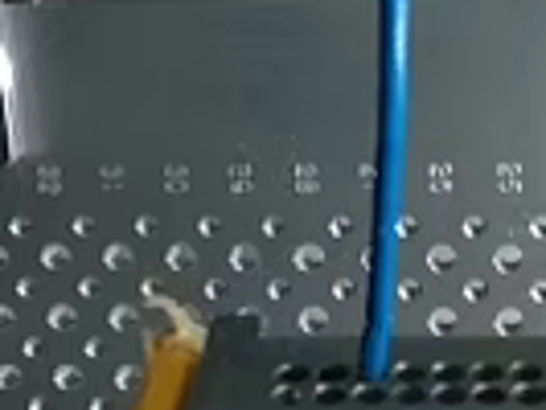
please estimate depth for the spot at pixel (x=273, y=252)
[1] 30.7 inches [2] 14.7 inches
2

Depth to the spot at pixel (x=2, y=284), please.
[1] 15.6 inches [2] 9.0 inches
1

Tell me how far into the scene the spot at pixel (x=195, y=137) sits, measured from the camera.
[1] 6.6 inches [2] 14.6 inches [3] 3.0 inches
2

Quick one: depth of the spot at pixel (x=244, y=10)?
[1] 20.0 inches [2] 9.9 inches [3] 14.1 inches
3

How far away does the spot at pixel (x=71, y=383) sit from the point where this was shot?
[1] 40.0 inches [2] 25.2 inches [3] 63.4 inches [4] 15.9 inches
4

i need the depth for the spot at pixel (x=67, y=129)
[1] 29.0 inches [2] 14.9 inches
2

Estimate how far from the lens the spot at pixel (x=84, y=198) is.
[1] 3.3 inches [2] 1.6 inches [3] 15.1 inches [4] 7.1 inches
3

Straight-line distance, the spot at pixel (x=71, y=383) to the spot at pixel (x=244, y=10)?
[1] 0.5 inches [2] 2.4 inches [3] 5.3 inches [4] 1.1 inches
3

